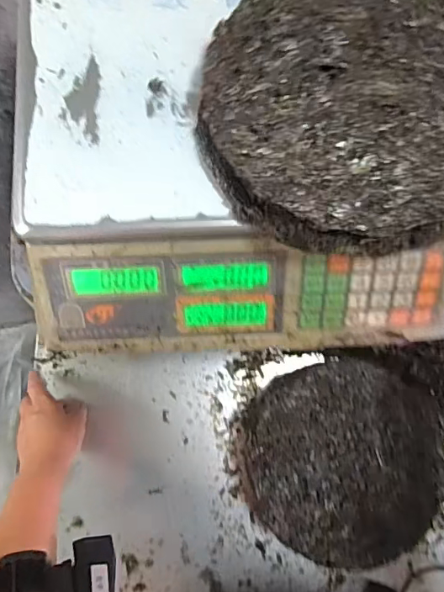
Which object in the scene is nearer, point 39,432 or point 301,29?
point 301,29

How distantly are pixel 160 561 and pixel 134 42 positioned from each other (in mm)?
514

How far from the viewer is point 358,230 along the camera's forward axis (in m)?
0.30

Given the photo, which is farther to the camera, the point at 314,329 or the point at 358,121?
the point at 314,329

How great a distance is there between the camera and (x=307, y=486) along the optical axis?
497 millimetres

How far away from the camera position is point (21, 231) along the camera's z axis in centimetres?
33.5

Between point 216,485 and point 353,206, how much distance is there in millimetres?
377

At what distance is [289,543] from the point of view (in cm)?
48.6

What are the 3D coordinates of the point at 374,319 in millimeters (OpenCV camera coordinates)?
(123, 19, 393)

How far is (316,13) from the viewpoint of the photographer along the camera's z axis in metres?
0.33

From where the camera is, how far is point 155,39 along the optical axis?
348 millimetres

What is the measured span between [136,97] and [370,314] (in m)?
0.24

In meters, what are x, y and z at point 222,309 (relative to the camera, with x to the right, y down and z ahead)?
(0.000, 0.011, 0.384)

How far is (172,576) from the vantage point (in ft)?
1.76

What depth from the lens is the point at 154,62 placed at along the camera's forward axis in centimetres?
34.5

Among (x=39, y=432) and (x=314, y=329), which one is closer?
(x=314, y=329)

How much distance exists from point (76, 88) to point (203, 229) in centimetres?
13.8

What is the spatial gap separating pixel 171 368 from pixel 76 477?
0.533 feet

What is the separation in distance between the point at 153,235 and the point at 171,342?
0.10 meters

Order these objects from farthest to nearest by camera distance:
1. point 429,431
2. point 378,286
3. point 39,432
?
point 429,431
point 39,432
point 378,286

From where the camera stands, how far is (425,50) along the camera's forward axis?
1.060 feet

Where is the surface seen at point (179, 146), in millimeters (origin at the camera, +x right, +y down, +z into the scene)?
(-30, -105, 338)

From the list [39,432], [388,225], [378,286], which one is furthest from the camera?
[39,432]
